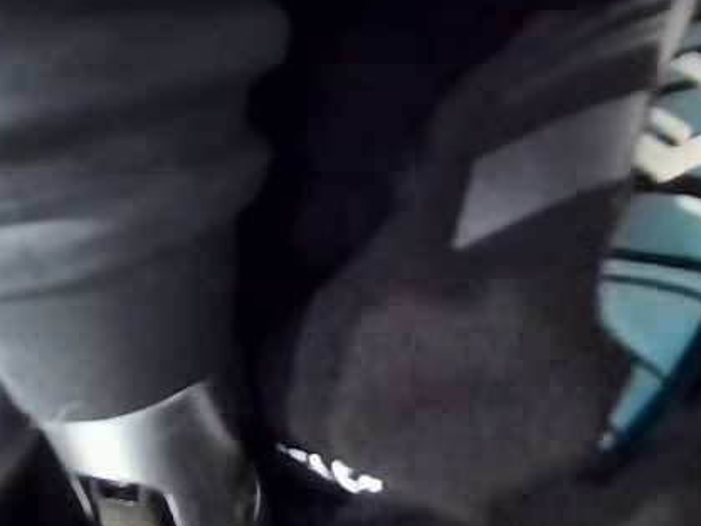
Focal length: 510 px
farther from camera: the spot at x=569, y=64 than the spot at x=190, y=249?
yep
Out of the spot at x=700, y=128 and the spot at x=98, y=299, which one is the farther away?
spot at x=700, y=128
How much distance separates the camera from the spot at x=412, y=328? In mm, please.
77
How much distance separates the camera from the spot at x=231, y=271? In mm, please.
69
